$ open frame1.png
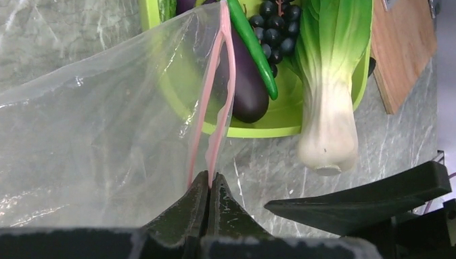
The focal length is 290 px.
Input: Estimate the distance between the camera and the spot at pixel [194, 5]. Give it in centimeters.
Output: approx. 25.9 cm
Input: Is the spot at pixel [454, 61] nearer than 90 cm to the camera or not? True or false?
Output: true
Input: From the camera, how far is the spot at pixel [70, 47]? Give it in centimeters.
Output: approx. 24.3 cm
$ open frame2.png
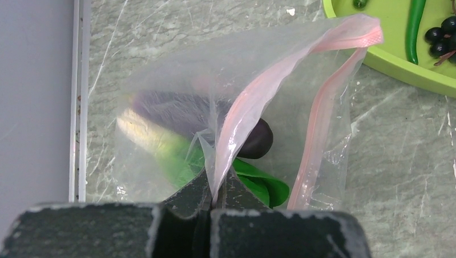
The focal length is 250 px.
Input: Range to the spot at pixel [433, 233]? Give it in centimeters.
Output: approx. 28.5 cm
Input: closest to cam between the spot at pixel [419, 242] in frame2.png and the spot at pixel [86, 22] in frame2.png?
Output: the spot at pixel [419, 242] in frame2.png
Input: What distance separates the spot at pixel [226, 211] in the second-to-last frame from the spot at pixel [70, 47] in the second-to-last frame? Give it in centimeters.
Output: approx. 22.1 cm
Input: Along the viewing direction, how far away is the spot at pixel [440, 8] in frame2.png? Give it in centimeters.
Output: approx. 30.8 cm
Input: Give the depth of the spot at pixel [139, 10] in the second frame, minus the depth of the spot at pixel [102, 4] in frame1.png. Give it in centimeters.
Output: 13.9 cm
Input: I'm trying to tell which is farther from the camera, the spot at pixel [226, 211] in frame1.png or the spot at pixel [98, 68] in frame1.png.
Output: the spot at pixel [98, 68] in frame1.png
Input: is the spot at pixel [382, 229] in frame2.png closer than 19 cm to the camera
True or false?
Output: false
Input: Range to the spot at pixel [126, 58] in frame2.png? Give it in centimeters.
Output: approx. 39.0 cm
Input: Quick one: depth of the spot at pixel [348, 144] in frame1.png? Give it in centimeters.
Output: approx. 24.7 cm
